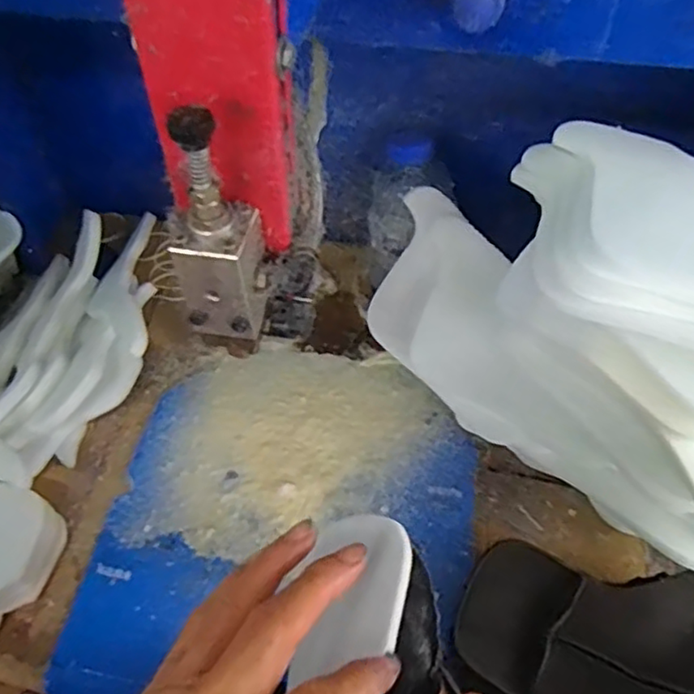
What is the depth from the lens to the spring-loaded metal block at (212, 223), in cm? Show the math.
Edges: (210, 112), (218, 338)
True span across the view ≈ 10.8 cm
Span in the image = sqrt((218 - 210)^2 + (338 - 112)^2) = 226 px
Focal length ≈ 640 px
Depth = focal length * true span / span in the image = 640 * 10.8 / 226 = 30.6 cm
